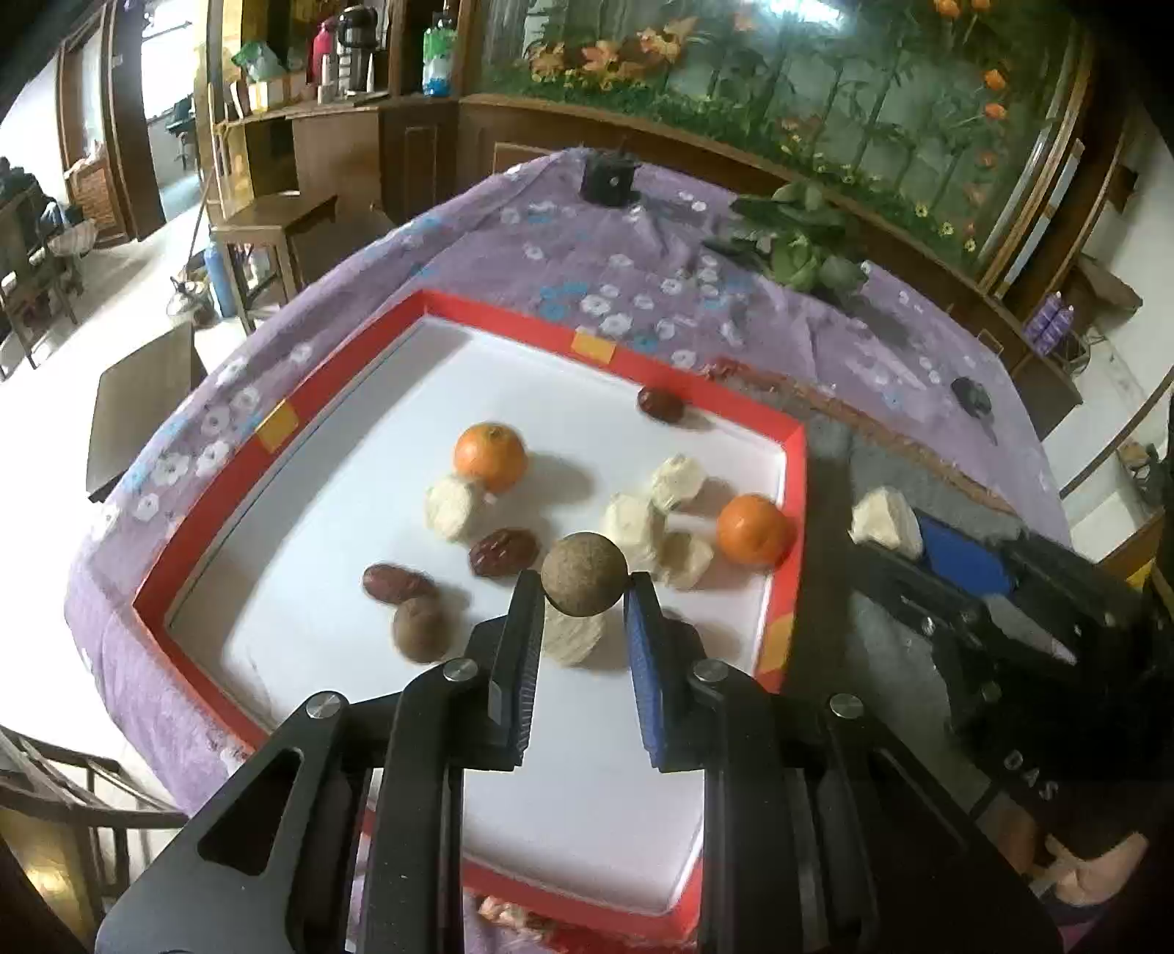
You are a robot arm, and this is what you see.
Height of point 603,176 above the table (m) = 0.04
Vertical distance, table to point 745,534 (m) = 0.03
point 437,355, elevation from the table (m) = 0.00
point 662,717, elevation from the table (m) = 0.11
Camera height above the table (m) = 0.19
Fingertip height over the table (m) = 0.06
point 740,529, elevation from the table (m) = 0.03
